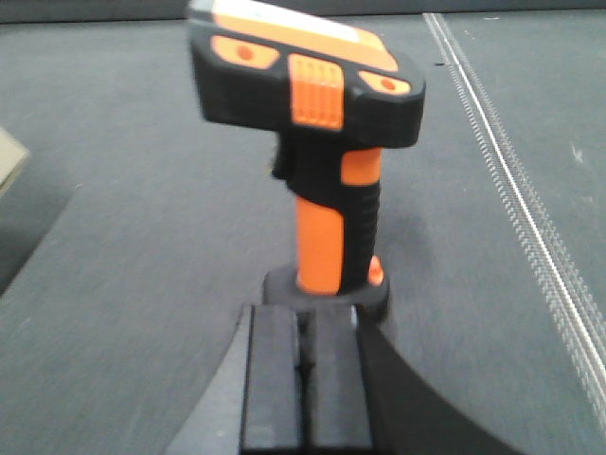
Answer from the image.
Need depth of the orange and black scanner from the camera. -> About 0.179 meters.
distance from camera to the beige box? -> About 0.350 meters.
